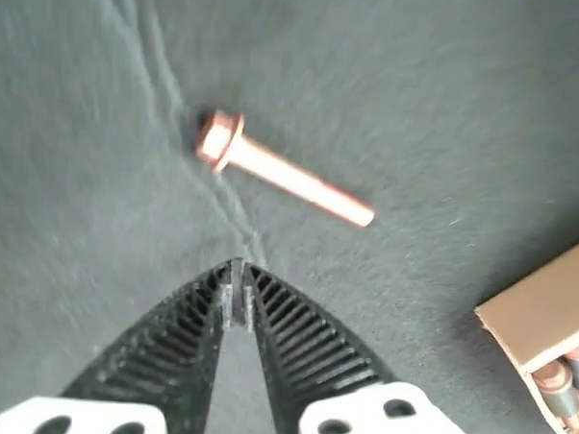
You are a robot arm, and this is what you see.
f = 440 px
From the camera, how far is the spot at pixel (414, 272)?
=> In this image, the depth of the spot at pixel (414, 272) is roughly 16.6 cm.
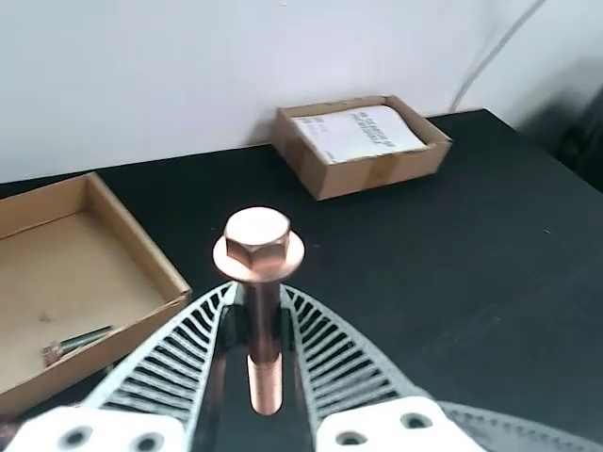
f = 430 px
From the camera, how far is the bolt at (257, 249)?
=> In this image, the depth of the bolt at (257, 249) is roughly 9.6 cm.
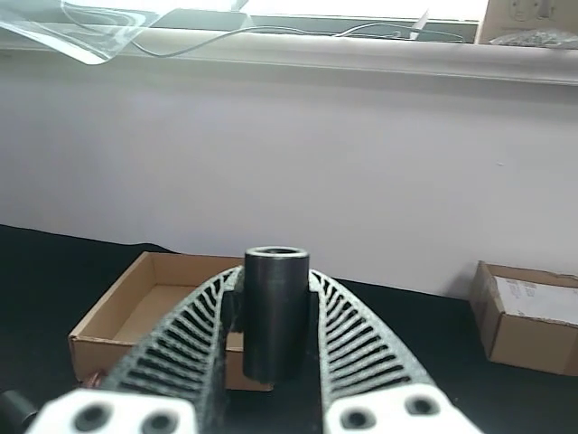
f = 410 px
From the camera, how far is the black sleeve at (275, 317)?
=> In this image, the depth of the black sleeve at (275, 317) is roughly 12.2 cm.
